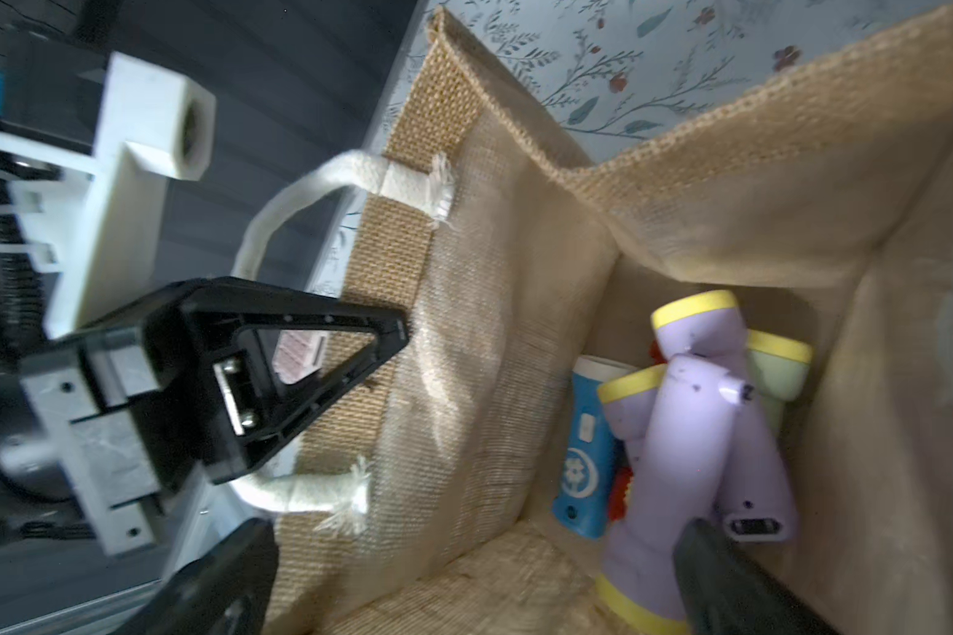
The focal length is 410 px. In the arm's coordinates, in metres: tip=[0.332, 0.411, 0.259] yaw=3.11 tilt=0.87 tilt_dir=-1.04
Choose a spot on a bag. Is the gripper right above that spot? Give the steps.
Bag: at (427, 602)
Where the gripper would land: (668, 460)
Gap right in the image ≈ -0.104 m
Gap up in the image ≈ -0.063 m
Image right, in the arm's axes = (cos(yaw), sin(yaw)) = (cos(3.11), sin(3.11)) = (-1.000, 0.032)
Image up, in the arm's axes = (-sin(yaw), cos(yaw)) = (-0.032, -1.000)
Move = gap right × image right + gap up × image up = -0.104 × (-1.000, 0.032) + (-0.063) × (-0.032, -1.000) = (0.106, 0.060) m
Target = tip + move = (0.332, 0.411) + (0.106, 0.060) = (0.438, 0.471) m
Length of the move = √(0.106² + 0.060²) = 0.122 m
Lined up (within 0.02 m)? 0.122 ≥ 0.02, so no
